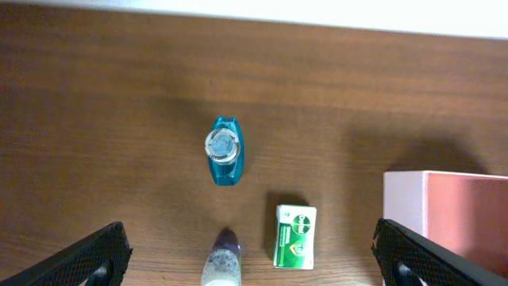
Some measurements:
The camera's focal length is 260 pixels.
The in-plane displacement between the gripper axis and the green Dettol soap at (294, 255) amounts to 5.6cm right and 23.0cm down.
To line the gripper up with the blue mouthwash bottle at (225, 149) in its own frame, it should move 2.7cm left and 3.6cm down.
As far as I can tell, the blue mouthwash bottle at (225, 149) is 23.4cm from the camera.
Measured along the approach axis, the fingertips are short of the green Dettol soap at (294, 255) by 18.7cm.
